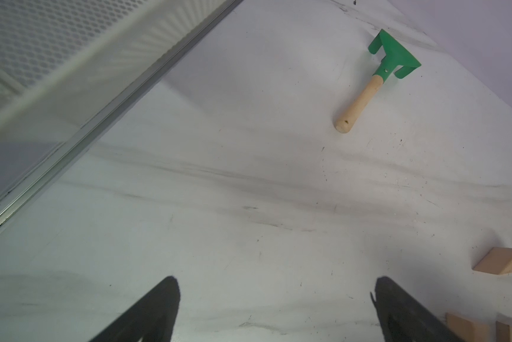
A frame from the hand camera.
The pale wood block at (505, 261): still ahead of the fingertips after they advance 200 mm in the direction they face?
No

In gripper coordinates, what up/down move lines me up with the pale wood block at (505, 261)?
Down 127 mm

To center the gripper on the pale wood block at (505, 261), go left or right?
Right

